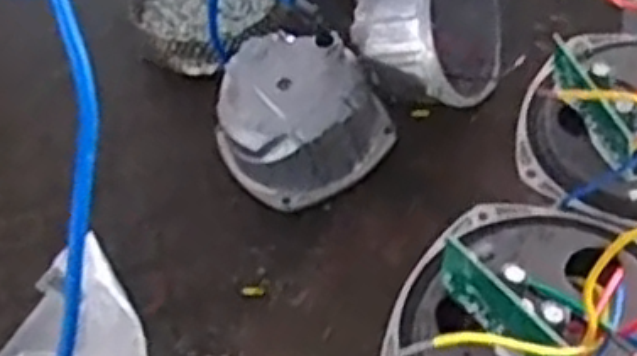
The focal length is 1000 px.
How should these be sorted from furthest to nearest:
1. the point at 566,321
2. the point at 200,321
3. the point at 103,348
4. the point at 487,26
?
the point at 487,26 → the point at 200,321 → the point at 103,348 → the point at 566,321

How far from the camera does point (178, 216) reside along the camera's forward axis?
0.821 m

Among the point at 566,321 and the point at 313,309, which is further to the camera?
the point at 313,309

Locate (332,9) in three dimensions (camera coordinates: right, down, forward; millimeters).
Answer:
(13, -165, 980)

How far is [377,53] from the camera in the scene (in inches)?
31.22

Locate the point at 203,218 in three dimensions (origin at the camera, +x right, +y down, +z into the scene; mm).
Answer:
(-92, 33, 816)

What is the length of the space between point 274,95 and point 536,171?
321 millimetres

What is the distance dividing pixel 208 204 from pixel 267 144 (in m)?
0.089

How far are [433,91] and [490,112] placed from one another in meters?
0.076

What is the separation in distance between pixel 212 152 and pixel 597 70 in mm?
440

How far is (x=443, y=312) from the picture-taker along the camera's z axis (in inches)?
17.76

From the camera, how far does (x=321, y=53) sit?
795 mm

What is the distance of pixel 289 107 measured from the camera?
772 millimetres

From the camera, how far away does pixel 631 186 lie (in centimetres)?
48.1

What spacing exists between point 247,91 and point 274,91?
0.074ft

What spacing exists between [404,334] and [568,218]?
3.98 inches

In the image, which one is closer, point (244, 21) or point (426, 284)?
point (426, 284)

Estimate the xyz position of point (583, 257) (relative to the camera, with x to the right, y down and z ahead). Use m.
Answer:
(0.123, 0.037, 0.458)

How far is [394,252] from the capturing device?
0.769 metres

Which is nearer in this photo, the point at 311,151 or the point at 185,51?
the point at 311,151

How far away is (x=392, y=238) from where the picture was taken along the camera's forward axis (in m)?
0.777

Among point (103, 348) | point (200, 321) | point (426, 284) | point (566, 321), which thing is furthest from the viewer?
point (200, 321)

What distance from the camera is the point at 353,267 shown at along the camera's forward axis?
2.521 ft
